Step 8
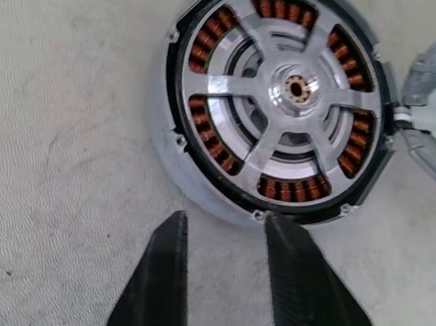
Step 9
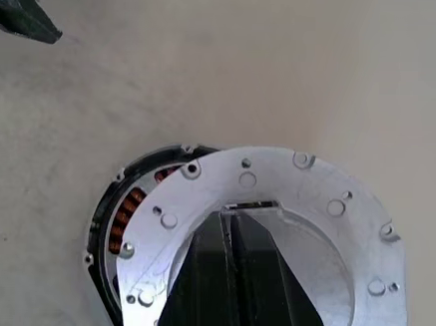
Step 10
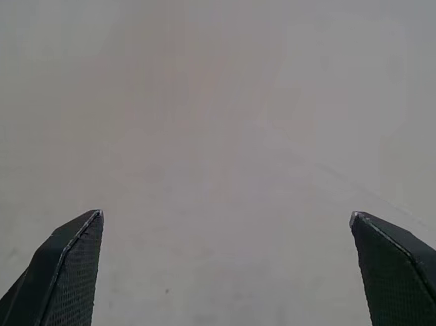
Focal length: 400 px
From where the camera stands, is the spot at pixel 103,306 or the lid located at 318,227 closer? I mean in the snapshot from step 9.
The lid located at 318,227.
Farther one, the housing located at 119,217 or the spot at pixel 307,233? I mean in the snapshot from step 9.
The housing located at 119,217.
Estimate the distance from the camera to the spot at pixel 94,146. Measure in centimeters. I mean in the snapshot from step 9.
18.0 centimeters.
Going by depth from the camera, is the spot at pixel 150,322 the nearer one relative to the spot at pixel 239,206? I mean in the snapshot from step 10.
Yes.
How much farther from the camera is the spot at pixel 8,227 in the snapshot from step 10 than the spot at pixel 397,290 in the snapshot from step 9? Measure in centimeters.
13.9 centimeters.
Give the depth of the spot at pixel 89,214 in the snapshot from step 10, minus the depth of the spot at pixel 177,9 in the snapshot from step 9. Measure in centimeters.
-13.1 centimeters.
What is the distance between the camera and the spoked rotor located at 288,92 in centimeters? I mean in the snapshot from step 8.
13.4 centimeters.
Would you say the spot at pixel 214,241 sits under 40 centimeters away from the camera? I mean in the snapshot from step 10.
Yes.
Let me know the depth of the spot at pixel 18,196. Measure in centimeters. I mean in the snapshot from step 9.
15.7 centimeters.
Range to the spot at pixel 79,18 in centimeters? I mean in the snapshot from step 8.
13.7 centimeters.
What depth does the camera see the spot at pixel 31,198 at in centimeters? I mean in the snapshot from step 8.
11.9 centimeters.
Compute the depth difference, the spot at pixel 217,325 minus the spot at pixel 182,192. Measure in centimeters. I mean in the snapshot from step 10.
-6.4 centimeters.
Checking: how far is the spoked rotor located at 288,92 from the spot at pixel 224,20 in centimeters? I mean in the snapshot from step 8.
3.3 centimeters.
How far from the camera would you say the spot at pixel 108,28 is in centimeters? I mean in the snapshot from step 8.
14.0 centimeters.
